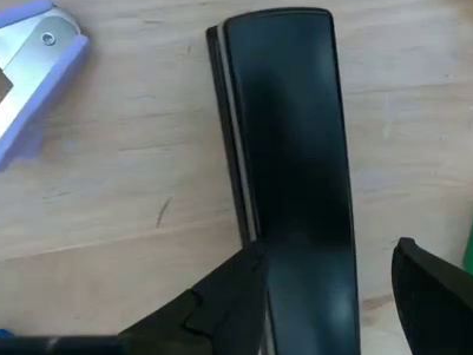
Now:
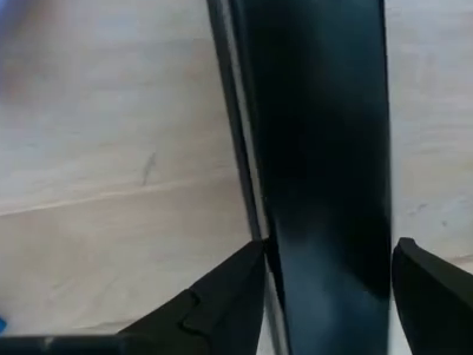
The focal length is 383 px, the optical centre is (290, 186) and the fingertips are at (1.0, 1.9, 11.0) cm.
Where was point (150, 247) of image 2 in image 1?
[160, 281]
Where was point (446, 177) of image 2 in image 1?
[414, 217]
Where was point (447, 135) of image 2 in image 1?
[413, 181]
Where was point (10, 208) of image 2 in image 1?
[41, 249]
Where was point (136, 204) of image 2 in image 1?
[150, 245]
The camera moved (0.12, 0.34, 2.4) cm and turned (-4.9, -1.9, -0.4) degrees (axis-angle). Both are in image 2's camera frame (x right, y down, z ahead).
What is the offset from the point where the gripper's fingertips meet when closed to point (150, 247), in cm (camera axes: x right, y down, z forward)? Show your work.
Match in image 1: (160, 281)
Lens distortion: small
With the camera's turn undone = (160, 281) rotated by (4.9, 1.9, 0.4) degrees = (176, 245)
Disparity in x = 176 - 150 = 26 px
Pixels from centre = 176 - 290 = -114 px
Depth = (focal length · move right - pixels from centre · move ahead) / disparity = (383 · 0.12 - (-114) · 2.4) / 26 = (45.96 - (-273.6)) / 26 = 319.56 / 26 = 12.3 cm
Right of the camera = (x - centre x) · depth / focal length = (150 - 290) · 12.3 / 383 = -4.5 cm
Down from the camera = (y - centre y) · depth / focal length = (247 - 186) · 12.3 / 383 = 2.0 cm
Offset = (right, down, depth) - fingertips = (-4.5, 2.0, 12.3) - (1.0, 1.9, 11.0) = (-5.5, 0.1, 1.3) cm
Would the fingertips close on that exact spot? no
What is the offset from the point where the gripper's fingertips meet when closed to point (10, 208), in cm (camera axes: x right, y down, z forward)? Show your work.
Match in image 1: (41, 249)
Lens distortion: small
With the camera's turn undone = (41, 249) rotated by (4.9, 1.9, 0.4) degrees = (61, 213)
Disparity in x = 61 - 10 = 51 px
Pixels from centre = 61 - 290 = -229 px
Depth = (focal length · move right - pixels from centre · move ahead) / disparity = (383 · 0.12 - (-229) · 2.4) / 51 = (45.96 - (-549.6)) / 51 = 595.56 / 51 = 11.7 cm
Right of the camera = (x - centre x) · depth / focal length = (10 - 290) · 11.7 / 383 = -8.6 cm
Down from the camera = (y - centre y) · depth / focal length = (208 - 186) · 11.7 / 383 = 0.7 cm
Offset = (right, down, depth) - fingertips = (-8.6, 0.7, 11.7) - (1.0, 1.9, 11.0) = (-9.6, -1.2, 0.7) cm
Would the fingertips close on that exact spot? no
